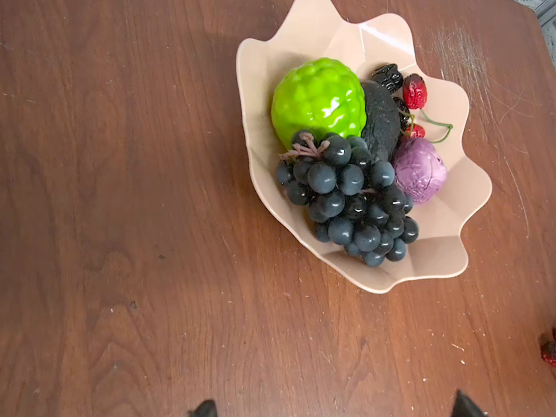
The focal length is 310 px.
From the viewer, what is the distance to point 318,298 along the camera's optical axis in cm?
26.8

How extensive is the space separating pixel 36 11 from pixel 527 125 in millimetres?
606

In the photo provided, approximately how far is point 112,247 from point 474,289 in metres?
0.355

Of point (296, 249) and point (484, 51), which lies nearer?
point (296, 249)

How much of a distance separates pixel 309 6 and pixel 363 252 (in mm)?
194

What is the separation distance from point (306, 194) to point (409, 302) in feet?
0.539

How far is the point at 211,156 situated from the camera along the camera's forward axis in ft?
0.903

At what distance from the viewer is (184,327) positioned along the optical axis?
234 mm

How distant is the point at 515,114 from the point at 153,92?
51.1 centimetres

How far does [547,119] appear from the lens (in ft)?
1.594

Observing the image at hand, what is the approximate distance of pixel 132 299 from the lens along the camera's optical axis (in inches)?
9.10

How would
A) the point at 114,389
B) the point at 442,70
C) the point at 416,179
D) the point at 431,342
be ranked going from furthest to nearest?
the point at 442,70
the point at 431,342
the point at 416,179
the point at 114,389

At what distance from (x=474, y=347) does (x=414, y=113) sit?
0.848ft

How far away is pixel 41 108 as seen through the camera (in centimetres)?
25.1

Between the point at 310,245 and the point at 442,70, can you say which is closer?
the point at 310,245

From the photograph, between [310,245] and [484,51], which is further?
[484,51]

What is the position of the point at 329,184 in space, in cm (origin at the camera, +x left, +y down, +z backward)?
(-3.4, -1.4, -20.0)

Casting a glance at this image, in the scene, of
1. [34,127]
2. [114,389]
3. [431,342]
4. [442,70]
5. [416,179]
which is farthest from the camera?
[442,70]

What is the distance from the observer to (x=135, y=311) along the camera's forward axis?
229 mm

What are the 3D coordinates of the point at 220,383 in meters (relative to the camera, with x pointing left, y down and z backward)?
(0.039, 0.117, -0.230)

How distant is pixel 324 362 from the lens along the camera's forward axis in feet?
0.833

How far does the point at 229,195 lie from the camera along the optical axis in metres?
0.271

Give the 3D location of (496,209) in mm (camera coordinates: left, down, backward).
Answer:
(-295, 0, -377)
